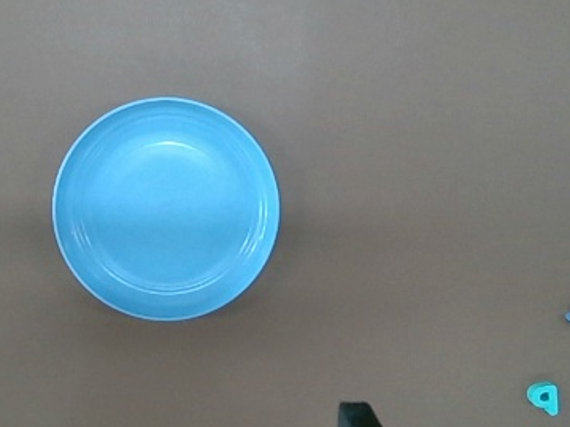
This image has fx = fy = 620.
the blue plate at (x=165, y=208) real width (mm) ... 196
